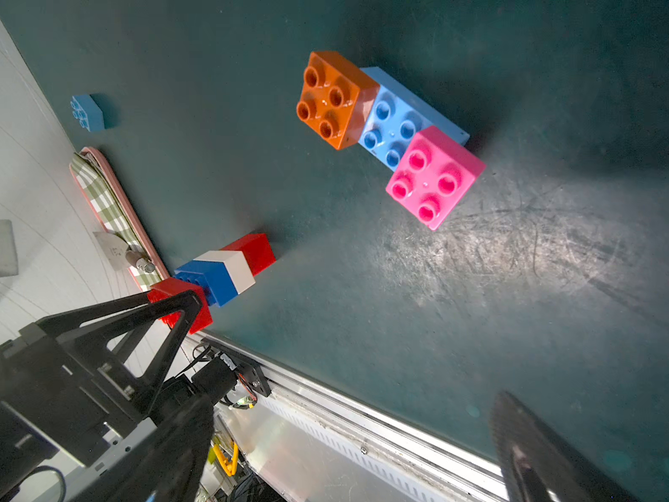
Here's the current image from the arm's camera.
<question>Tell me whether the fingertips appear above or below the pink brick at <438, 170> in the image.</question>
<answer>Below.</answer>
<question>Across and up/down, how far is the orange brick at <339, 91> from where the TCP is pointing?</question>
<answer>0.2 centimeters left and 9.1 centimeters up.</answer>
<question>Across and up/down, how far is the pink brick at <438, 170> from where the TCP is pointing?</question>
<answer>4.2 centimeters right and 6.1 centimeters up.</answer>
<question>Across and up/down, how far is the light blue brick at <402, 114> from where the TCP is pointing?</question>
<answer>2.9 centimeters right and 8.1 centimeters up.</answer>
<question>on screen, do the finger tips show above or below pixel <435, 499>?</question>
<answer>Above.</answer>
